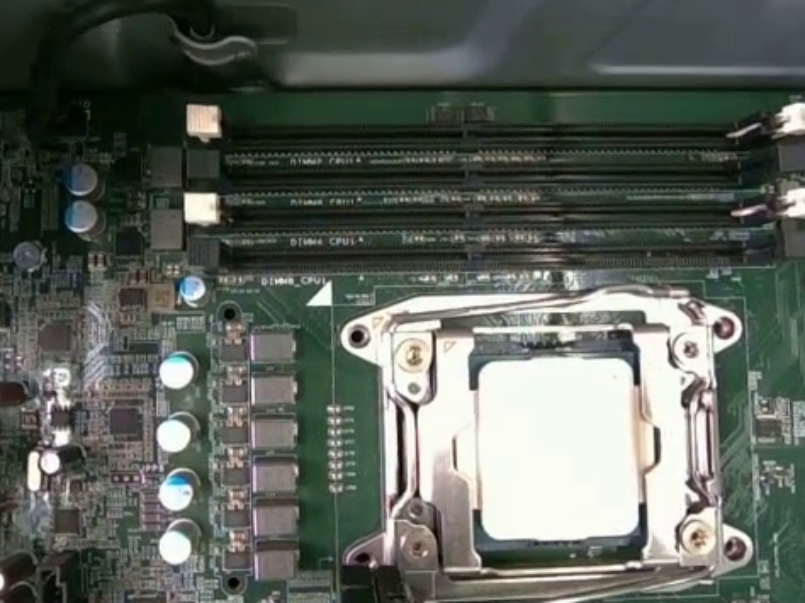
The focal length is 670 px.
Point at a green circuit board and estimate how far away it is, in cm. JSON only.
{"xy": [90, 394], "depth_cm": 16.5}
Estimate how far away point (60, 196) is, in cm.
16.8
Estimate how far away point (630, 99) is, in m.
0.17
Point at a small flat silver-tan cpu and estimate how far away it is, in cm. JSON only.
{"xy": [557, 444], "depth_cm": 16.0}
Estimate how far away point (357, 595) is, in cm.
13.1
